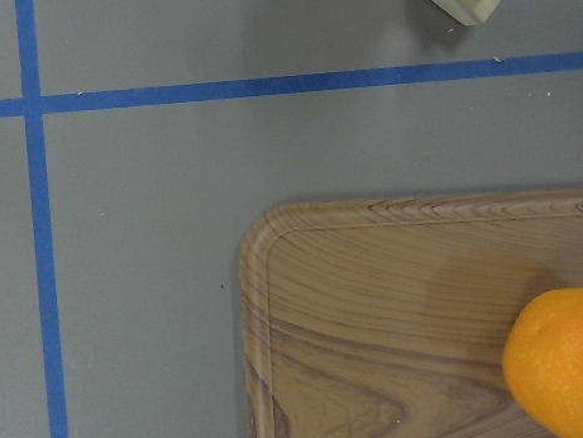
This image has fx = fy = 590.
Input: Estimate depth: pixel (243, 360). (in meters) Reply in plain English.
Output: Pixel (243, 360) has a depth from the camera of 0.329 m.
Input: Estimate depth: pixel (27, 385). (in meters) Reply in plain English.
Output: Pixel (27, 385) has a depth from the camera of 0.322 m.
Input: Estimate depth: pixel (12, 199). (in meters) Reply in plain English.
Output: Pixel (12, 199) has a depth from the camera of 0.319 m.
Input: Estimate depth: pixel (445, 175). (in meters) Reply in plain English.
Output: Pixel (445, 175) has a depth from the camera of 0.343 m.
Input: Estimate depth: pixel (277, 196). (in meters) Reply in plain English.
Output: Pixel (277, 196) has a depth from the camera of 0.333 m.
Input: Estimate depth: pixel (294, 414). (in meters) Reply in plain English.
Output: Pixel (294, 414) has a depth from the camera of 0.322 m.
